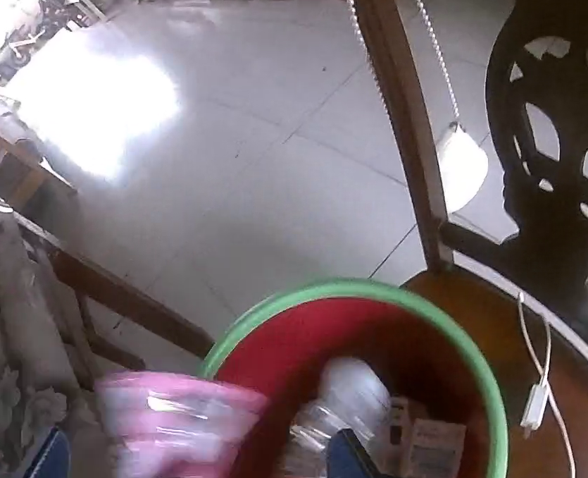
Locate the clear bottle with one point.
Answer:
(324,431)

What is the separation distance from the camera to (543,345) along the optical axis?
474 millimetres

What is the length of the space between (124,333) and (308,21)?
63.05 inches

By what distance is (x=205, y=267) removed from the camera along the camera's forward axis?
1341 mm

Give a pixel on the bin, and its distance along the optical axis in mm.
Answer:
(494, 407), 240 mm

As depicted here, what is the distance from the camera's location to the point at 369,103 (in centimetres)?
142.4

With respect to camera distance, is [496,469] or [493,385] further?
[493,385]

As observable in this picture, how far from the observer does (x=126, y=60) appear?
2683mm

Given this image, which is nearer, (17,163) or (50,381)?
(50,381)

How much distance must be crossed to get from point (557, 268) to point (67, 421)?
48.0 centimetres

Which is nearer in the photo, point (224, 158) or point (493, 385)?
point (493, 385)

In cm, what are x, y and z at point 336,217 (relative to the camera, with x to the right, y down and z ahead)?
(12.3, -6.3, 123.2)

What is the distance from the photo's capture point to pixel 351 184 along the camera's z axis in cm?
127.6

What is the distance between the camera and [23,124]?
2.797 metres

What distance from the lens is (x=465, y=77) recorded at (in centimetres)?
131.6

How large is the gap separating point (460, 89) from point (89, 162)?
181.5cm

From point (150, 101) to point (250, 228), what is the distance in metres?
1.232

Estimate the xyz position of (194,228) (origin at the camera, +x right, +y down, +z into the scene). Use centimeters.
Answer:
(-33.7, -3.8, 146.1)

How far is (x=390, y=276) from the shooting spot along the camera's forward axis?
1067 mm
